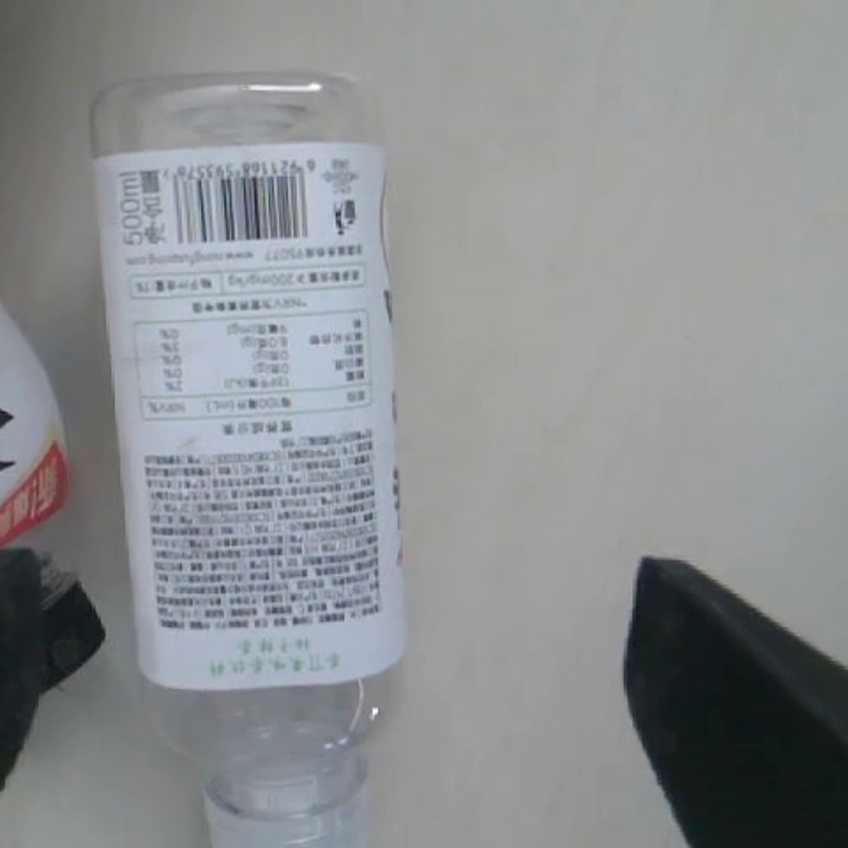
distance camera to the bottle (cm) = 17.2
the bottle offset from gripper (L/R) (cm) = 1.8 left
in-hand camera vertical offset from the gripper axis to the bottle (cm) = 0.8 up
